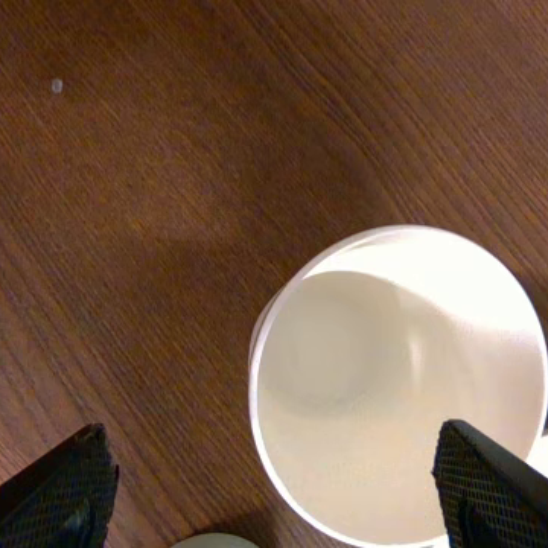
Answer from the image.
(1) How far is the round white cup @ (398, 343) beyond where the jaws currently end, along the gripper axis?
Solution: 3.6in
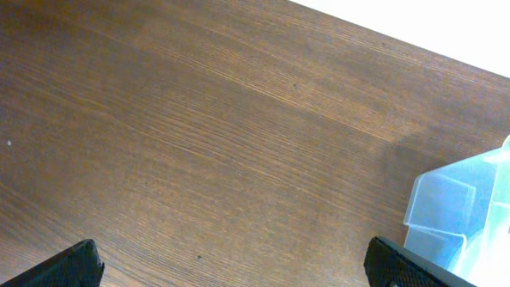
(2) How far is the container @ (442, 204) beyond where the jaws currently end, along the gripper axis?
Solution: 7.8in
